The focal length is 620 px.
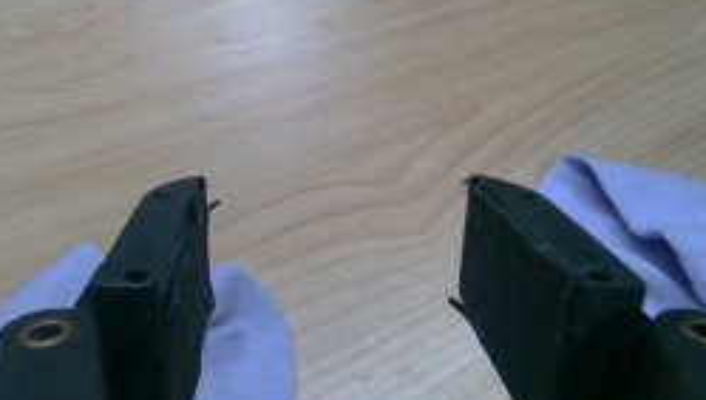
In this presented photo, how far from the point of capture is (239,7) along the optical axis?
304 millimetres

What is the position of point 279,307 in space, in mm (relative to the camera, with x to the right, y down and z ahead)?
(-25, 35, 202)

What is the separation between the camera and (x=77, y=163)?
0.736ft

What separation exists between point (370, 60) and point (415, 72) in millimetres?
22

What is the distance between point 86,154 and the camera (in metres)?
0.228

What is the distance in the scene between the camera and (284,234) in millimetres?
221

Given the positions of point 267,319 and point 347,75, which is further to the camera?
point 347,75

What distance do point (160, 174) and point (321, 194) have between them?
62 mm

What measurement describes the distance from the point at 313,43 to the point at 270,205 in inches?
3.96

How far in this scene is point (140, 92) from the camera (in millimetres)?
254

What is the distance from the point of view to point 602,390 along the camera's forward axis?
0.077 meters

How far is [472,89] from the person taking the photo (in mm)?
290

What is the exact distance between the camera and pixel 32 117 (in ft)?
0.770

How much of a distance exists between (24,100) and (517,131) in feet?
0.689

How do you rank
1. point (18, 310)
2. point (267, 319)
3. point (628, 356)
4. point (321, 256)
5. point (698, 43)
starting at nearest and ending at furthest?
1. point (628, 356)
2. point (18, 310)
3. point (267, 319)
4. point (321, 256)
5. point (698, 43)

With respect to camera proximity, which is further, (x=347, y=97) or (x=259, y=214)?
(x=347, y=97)

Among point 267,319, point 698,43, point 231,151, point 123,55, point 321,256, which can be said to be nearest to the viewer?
point 267,319

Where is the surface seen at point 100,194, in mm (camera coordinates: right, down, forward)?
(-93, -2, 218)

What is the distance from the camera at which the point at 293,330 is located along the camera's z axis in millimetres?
198

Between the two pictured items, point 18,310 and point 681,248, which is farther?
point 681,248

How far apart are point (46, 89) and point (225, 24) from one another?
0.298 ft

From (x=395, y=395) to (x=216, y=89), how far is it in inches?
5.82

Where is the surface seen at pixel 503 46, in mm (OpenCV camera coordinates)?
(73, -76, 314)
